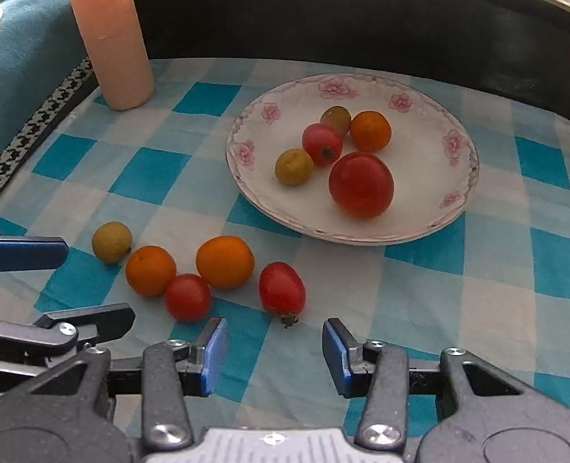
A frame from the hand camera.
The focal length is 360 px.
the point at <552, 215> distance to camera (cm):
23.7
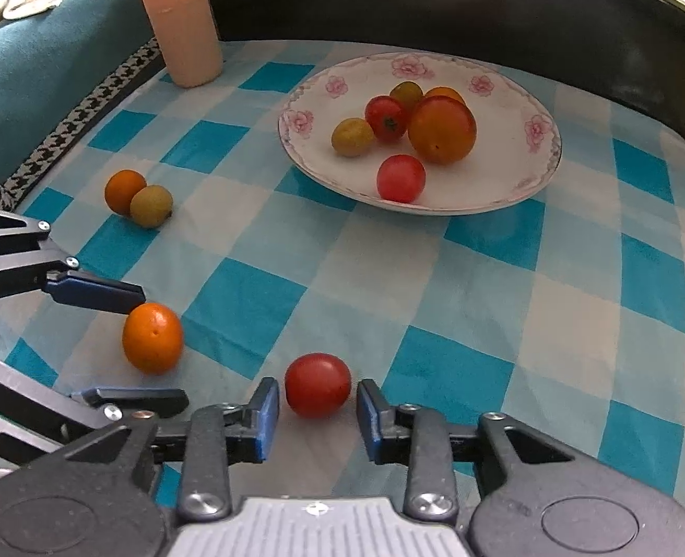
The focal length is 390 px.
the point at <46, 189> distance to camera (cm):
27.4
